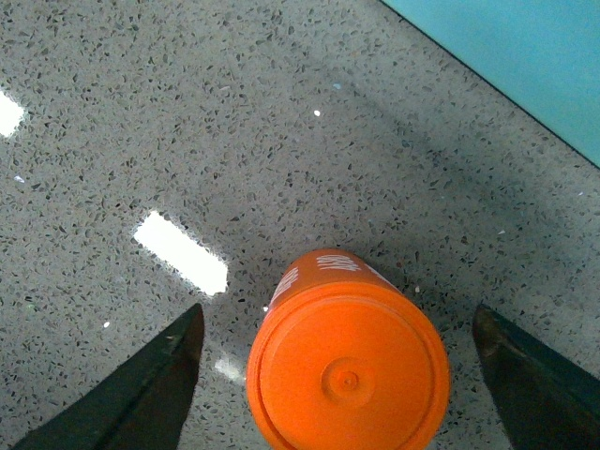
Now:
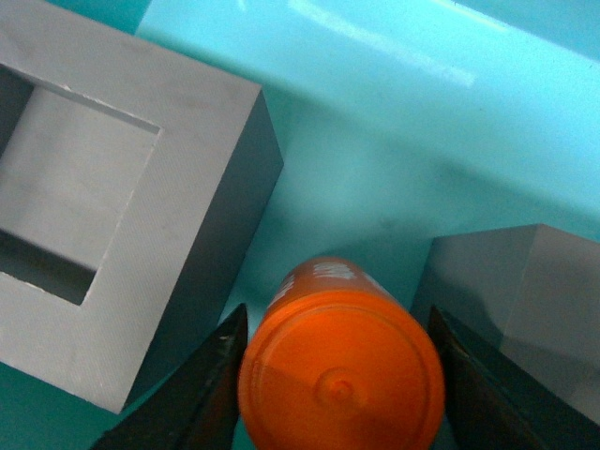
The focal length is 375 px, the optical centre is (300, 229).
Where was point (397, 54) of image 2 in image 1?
out of view
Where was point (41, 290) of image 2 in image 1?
out of view
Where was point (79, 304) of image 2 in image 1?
out of view
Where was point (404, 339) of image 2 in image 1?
moved
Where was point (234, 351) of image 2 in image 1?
on the gripper
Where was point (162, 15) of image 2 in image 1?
out of view
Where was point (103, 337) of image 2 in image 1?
out of view
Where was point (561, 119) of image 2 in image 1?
out of view
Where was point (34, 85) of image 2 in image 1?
out of view
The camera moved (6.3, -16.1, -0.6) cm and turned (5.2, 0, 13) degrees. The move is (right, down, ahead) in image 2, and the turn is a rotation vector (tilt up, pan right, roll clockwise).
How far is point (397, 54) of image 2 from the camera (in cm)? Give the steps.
Same point in image 1: out of view, so can't triangulate
Estimated depth ≈ 17.5 cm
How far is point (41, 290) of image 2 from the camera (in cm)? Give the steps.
Same point in image 1: out of view, so can't triangulate
Estimated depth ≈ 9.2 cm
